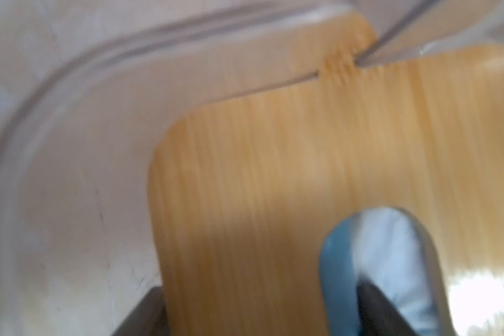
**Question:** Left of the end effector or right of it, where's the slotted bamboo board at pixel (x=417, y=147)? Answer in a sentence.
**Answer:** The answer is right.

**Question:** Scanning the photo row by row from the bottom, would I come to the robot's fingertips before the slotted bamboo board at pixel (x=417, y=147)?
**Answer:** Yes.

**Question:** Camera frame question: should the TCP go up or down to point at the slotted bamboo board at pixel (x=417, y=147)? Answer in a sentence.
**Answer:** The answer is up.

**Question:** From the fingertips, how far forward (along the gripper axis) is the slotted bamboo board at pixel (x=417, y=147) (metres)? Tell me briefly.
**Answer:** Looks like 0.006 m.

